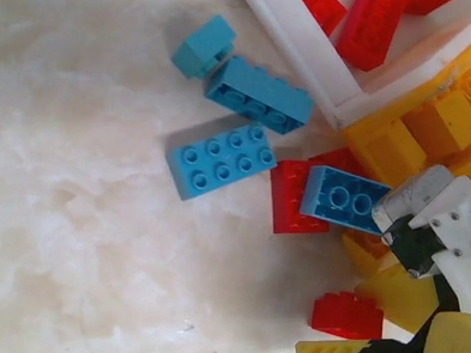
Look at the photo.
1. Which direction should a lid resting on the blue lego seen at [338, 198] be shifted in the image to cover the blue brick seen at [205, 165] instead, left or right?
Left
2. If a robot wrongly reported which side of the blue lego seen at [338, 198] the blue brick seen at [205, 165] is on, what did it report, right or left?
Right
